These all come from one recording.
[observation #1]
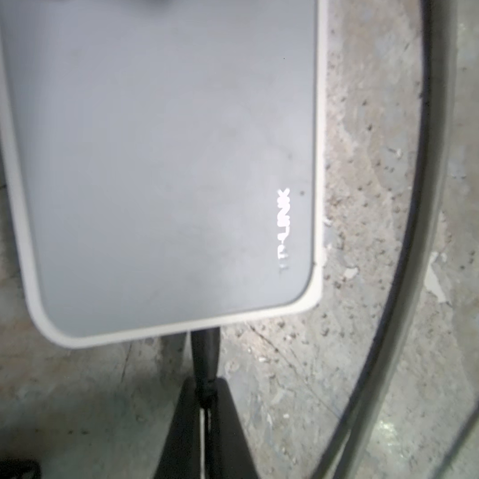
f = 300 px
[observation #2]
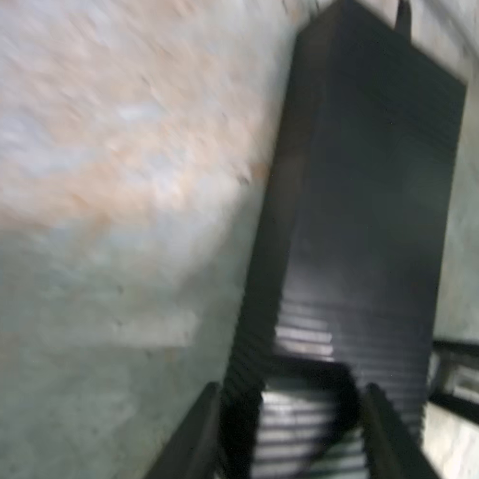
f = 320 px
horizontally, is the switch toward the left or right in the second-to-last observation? left
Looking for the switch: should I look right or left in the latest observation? right
